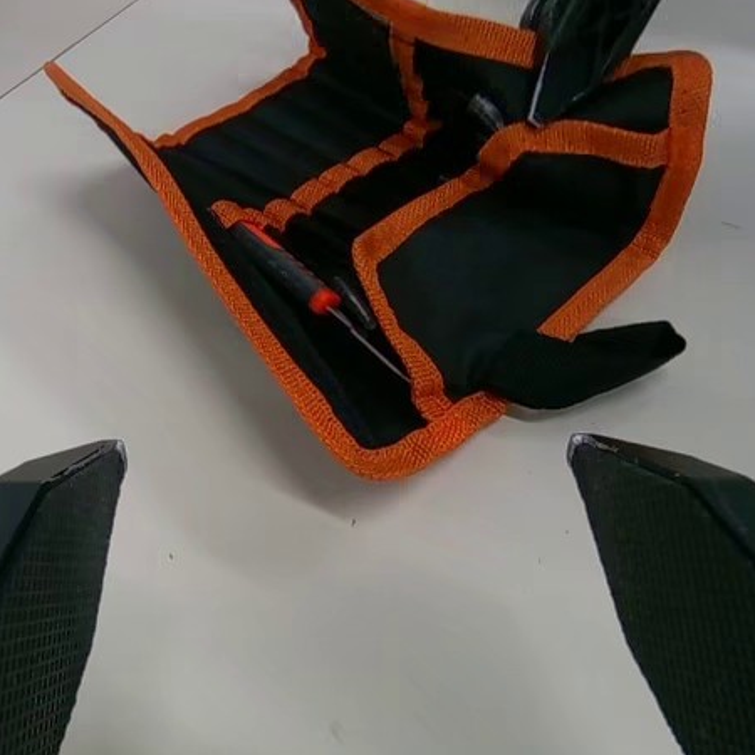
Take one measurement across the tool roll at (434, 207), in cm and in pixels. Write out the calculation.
True span ~ 15.2 cm
Edge pixels: (208, 276), (706, 126)
Apparent span = sqrt((706 - 208)**2 + (276 - 126)**2) = 520 px
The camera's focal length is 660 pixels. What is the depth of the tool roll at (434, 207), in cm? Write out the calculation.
Depth = focal length * true span / apparent span = 660 * 15.2 / 520 = 19.3 cm
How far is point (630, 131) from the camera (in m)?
0.200
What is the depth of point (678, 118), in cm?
19.4
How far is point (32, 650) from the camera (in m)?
0.068
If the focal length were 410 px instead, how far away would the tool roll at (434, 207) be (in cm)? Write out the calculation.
Depth = focal length * true span / apparent span = 410 * 15.2 / 520 = 12.0 cm
